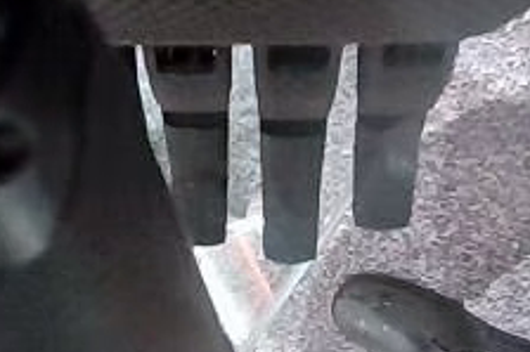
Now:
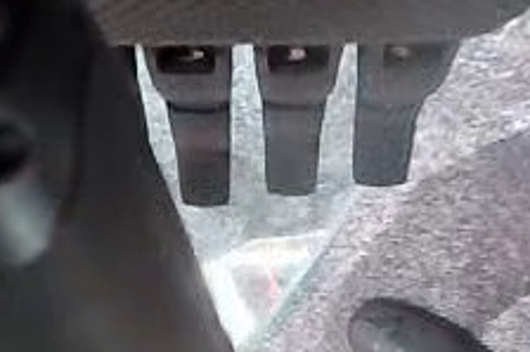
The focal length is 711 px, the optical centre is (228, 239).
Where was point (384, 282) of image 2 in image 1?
[367, 256]
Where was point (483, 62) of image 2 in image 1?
hidden
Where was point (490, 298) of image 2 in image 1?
[480, 268]
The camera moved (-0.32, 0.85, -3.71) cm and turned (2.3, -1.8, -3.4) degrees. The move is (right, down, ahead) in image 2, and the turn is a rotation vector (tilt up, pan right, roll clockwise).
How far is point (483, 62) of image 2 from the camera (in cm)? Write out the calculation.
Match in image 1: hidden, so can't triangulate
Estimated depth: about 57.1 cm
